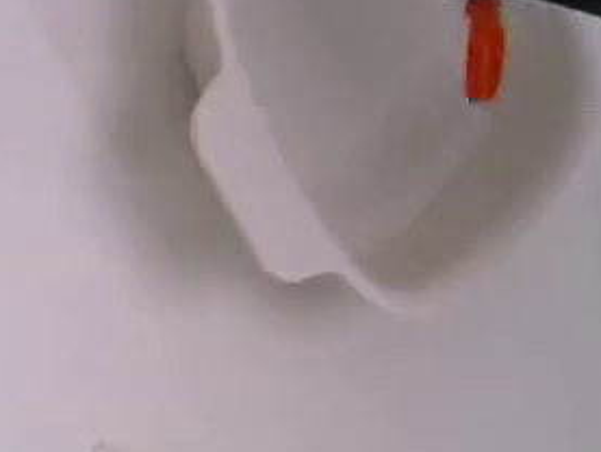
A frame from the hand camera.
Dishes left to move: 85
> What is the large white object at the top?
Dish
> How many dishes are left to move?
There are 85 dishes left to move.
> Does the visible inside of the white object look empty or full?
Empty
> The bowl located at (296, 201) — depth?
Around 241 mm.
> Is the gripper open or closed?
Can't tell from this view
